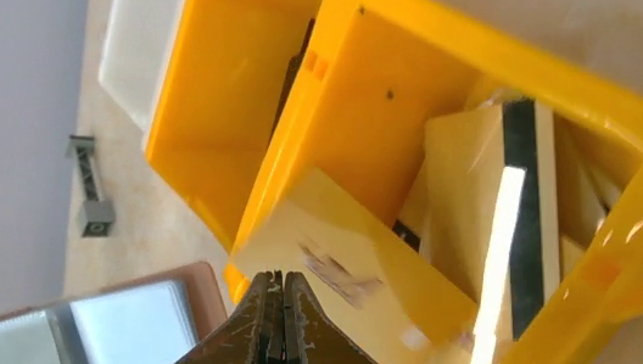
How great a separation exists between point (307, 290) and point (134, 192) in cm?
45.9

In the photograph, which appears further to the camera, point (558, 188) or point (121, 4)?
point (121, 4)

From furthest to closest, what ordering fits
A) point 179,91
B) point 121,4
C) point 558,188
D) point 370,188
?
point 121,4, point 179,91, point 370,188, point 558,188

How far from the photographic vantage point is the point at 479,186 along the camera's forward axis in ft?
0.663

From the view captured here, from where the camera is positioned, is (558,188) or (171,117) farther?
(171,117)

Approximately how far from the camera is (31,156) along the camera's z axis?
73.6cm

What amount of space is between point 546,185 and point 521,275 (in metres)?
0.032

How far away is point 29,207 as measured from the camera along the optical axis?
749 millimetres

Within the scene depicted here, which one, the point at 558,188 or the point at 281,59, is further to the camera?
the point at 281,59

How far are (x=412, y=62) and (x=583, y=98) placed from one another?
0.274 ft

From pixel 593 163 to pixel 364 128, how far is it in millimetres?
80

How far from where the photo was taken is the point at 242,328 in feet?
0.318

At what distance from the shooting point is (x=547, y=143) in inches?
7.20

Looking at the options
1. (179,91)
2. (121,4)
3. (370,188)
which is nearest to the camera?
(370,188)

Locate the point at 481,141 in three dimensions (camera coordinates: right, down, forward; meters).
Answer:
(0.060, -0.015, 0.203)

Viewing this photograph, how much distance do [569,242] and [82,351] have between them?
0.218 meters

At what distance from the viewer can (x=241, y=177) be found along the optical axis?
13.21 inches

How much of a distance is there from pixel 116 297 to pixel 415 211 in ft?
0.470

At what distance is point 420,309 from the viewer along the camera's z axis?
189 millimetres

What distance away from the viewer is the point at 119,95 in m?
0.396

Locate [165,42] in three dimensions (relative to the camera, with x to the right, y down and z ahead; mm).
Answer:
(-117, -104, 391)

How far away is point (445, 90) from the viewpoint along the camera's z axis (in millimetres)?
211

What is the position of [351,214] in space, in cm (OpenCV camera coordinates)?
(1.1, 1.3, 19.8)
